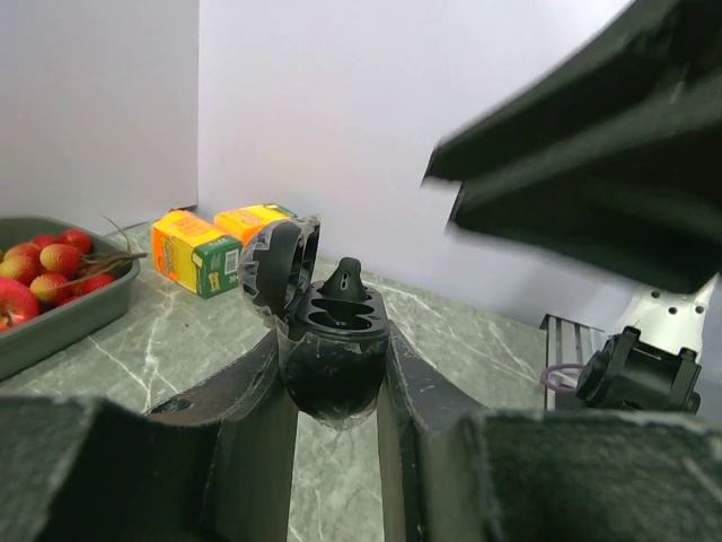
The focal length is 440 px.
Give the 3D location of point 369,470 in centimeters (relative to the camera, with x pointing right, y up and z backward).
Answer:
(0.9, -18.5, -41.5)

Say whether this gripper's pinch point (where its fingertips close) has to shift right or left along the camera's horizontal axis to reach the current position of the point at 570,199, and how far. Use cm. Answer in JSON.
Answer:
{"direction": "right", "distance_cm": 6.5}

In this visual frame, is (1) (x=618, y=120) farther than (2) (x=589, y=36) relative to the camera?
No

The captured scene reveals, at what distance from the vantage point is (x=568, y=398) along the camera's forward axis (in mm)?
536

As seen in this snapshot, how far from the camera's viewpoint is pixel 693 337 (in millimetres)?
387

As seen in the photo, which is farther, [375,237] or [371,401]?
[375,237]

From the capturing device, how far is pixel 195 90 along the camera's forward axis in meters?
0.81

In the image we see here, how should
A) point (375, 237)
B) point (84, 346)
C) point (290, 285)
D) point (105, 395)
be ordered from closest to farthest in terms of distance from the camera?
point (290, 285)
point (105, 395)
point (84, 346)
point (375, 237)

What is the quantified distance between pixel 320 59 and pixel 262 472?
2.422ft

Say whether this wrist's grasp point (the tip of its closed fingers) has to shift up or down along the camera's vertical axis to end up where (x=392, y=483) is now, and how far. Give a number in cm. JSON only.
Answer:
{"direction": "down", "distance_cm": 1.7}

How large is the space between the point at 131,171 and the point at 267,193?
0.24 meters

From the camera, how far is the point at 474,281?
0.76 m

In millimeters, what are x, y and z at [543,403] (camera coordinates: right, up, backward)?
(226, -160, -541)

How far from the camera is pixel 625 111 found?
0.457 feet

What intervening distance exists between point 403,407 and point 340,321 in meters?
0.05

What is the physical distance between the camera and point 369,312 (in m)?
0.13

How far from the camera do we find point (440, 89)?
2.161 feet

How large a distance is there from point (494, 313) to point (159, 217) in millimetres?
649

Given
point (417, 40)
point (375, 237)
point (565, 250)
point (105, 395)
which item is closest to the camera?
point (565, 250)

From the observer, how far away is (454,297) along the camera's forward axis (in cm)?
78.0

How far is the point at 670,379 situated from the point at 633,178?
1.132 ft

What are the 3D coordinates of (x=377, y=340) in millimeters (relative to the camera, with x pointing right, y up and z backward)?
(5, -17, -114)

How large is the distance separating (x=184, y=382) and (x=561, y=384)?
46.0 centimetres

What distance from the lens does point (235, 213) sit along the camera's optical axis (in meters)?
0.73

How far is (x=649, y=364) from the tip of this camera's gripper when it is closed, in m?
0.36

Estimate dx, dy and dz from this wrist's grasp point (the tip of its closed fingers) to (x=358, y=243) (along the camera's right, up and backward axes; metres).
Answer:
(0.003, 0.074, -0.662)
